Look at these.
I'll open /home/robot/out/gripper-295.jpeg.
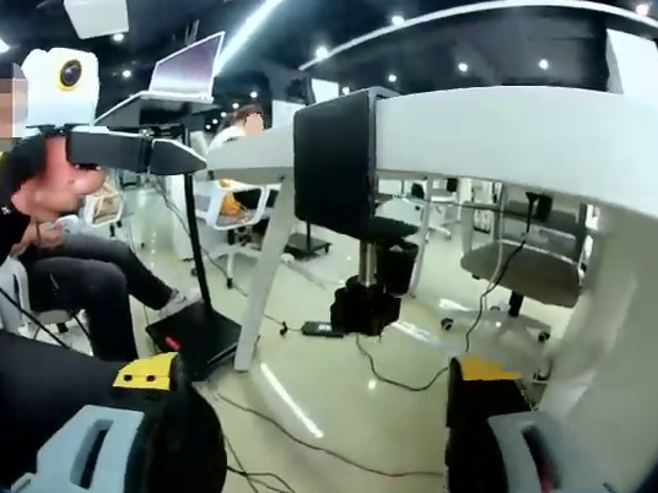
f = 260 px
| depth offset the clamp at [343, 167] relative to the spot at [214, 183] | -1234 millimeters. |
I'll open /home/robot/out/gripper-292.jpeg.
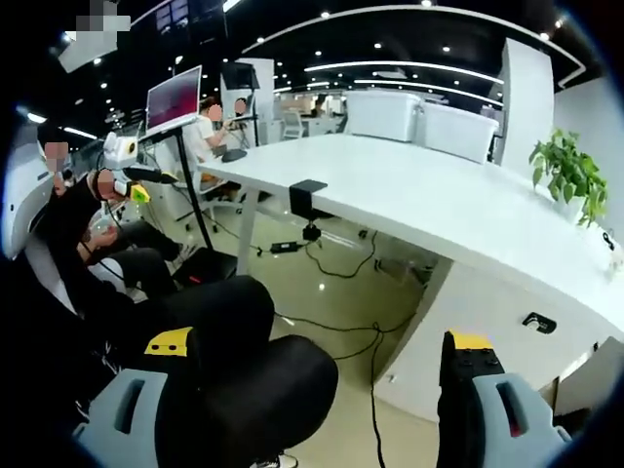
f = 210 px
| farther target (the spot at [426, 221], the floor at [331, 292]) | The floor at [331, 292]. |
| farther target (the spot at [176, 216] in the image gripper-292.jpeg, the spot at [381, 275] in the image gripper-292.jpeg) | The spot at [176, 216] in the image gripper-292.jpeg. |
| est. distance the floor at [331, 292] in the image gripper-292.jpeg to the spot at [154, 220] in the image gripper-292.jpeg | 2124 millimeters. |
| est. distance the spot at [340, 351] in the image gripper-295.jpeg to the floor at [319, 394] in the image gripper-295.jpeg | 244 millimeters. |
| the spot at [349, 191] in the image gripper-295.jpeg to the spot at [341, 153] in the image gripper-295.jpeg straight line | 15 millimeters. |
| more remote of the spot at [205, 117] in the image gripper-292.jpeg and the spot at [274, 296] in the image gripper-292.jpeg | The spot at [205, 117] in the image gripper-292.jpeg. |
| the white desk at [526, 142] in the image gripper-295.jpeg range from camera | 43 millimeters. |
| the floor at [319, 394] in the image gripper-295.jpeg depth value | 773 millimeters. |
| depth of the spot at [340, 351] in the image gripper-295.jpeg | 993 millimeters. |
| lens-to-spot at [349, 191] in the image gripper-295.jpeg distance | 93 millimeters. |
